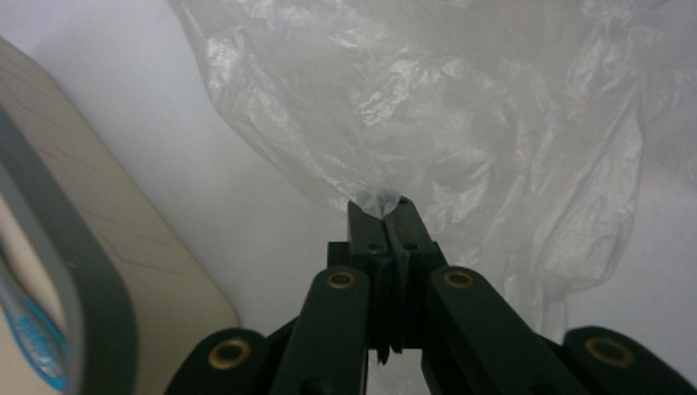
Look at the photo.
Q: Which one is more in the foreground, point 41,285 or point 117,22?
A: Point 41,285.
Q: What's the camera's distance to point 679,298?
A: I'd say 13.0 cm.
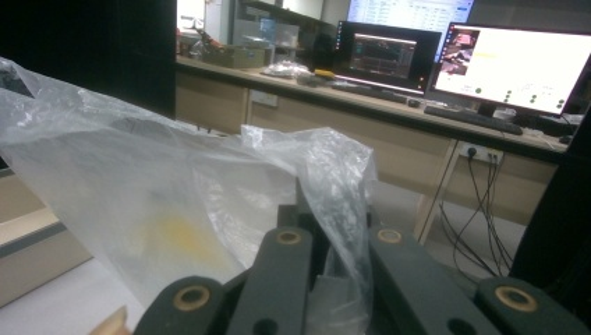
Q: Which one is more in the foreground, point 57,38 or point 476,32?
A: Point 57,38.
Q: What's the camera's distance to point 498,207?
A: I'd say 149.6 cm.
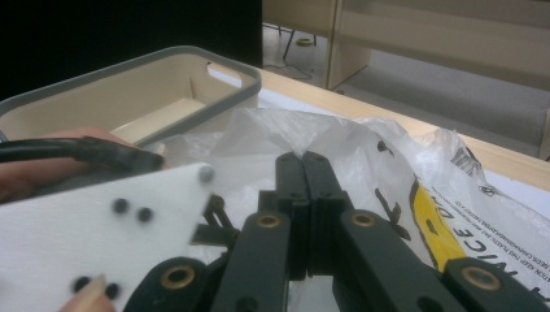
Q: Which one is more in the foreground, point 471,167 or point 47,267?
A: Point 47,267.
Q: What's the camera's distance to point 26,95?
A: I'd say 33.4 cm.
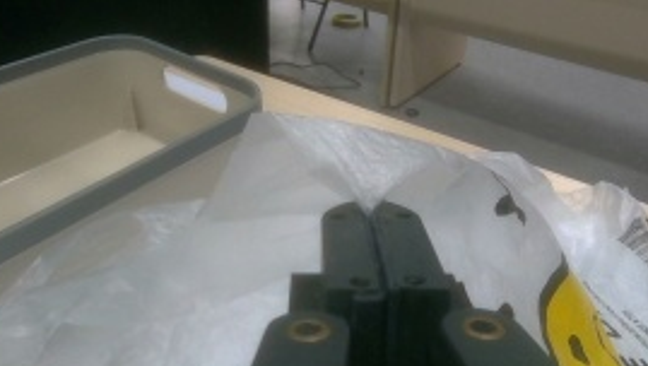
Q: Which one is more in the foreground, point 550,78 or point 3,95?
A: Point 3,95.
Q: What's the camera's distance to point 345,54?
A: I'd say 235.3 cm.
